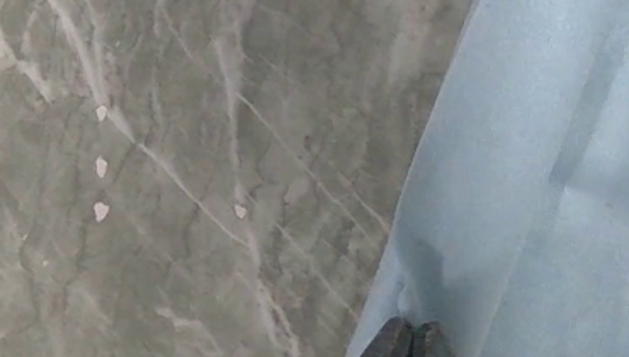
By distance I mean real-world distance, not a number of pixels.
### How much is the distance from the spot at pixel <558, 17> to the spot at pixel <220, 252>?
~9.8 cm

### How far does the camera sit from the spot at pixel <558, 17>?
~16.6 cm

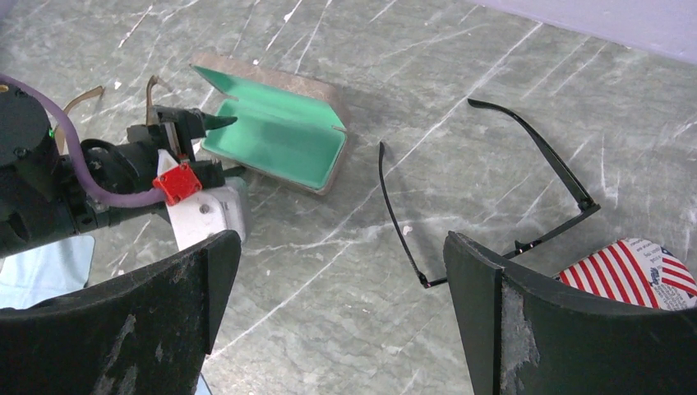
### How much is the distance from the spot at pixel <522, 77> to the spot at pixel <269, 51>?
~28.9 cm

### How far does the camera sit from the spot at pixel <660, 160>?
~29.8 cm

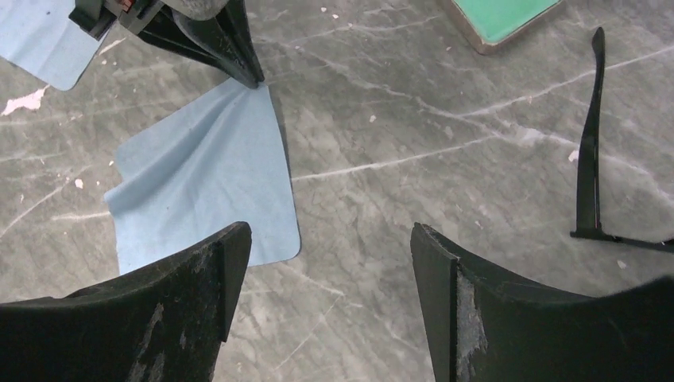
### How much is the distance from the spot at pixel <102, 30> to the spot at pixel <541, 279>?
~30.7 cm

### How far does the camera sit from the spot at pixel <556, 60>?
~24.3 cm

